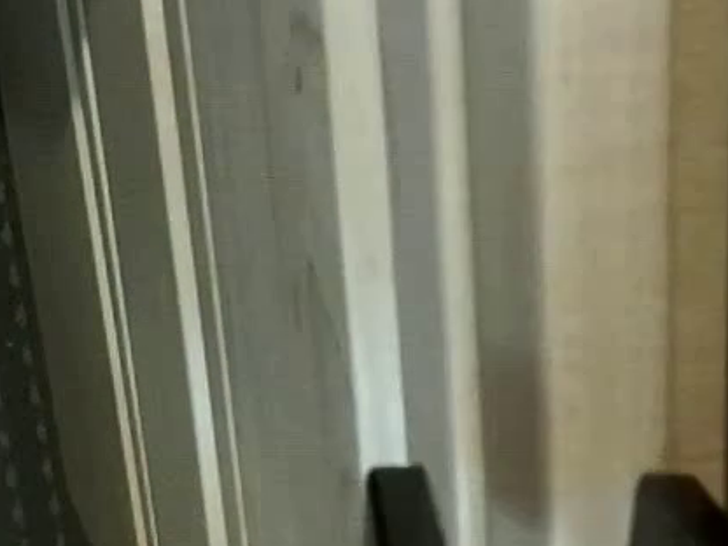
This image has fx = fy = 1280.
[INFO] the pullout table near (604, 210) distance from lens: 6 inches
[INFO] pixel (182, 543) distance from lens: 16 inches
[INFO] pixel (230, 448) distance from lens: 13 inches
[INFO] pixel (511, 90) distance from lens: 6 inches
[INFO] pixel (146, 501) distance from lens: 19 inches
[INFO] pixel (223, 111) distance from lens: 11 inches
